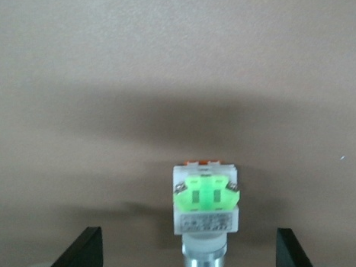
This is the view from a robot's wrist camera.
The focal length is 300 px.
Determine how far the end effector tips are from the green button at x=205, y=211. Give it in millimetres.

The gap between the jaw tips and the green button at x=205, y=211 is about 15 mm.

